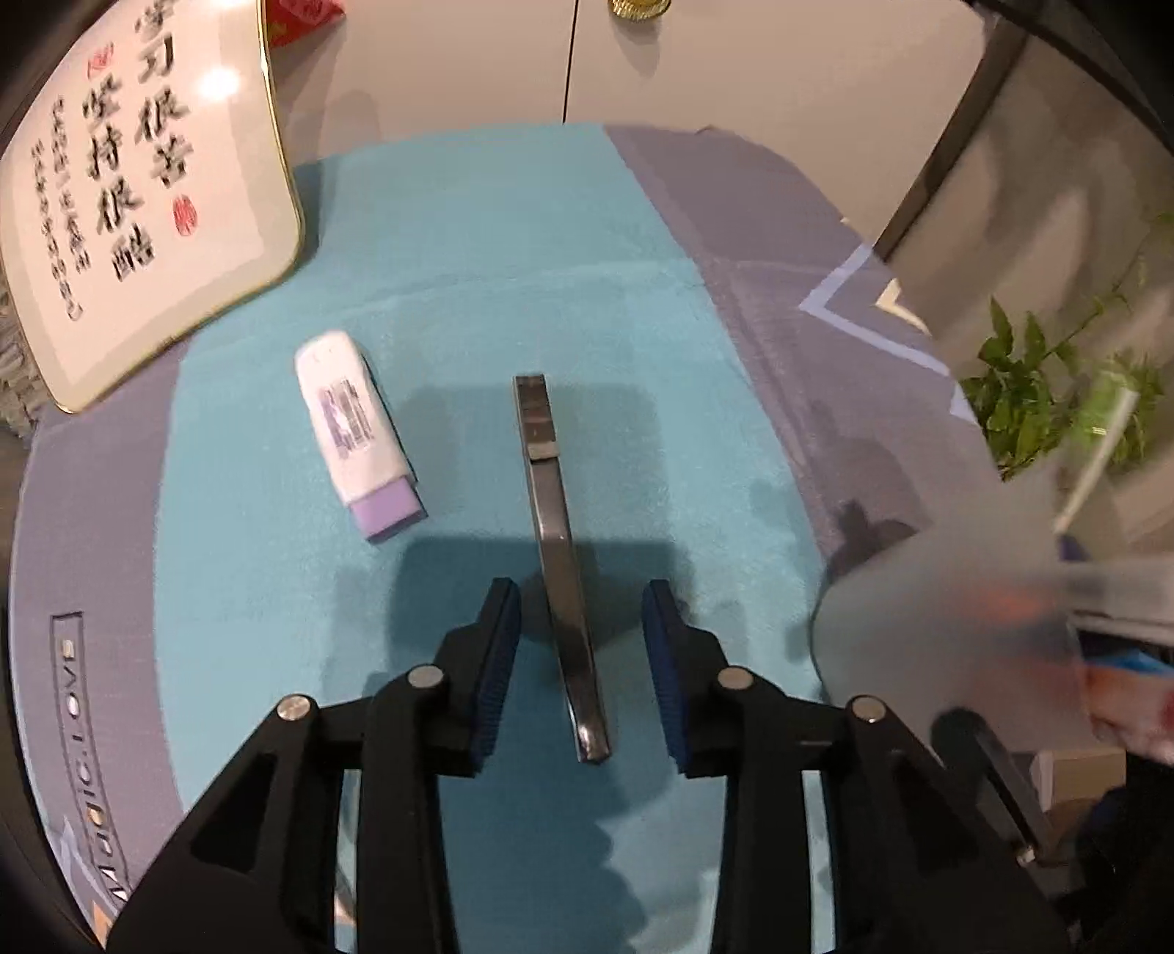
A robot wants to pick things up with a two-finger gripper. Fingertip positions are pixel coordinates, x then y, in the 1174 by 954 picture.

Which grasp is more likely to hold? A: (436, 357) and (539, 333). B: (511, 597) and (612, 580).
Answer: B

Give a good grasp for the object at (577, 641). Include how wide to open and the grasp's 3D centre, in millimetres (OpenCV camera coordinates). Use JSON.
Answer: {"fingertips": [[502, 567], [611, 550]], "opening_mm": 33, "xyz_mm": [-9, 23, 130]}

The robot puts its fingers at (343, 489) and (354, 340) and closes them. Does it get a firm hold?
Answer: No

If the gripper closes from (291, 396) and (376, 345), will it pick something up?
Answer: Yes

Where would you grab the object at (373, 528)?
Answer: [[302, 467], [418, 402]]

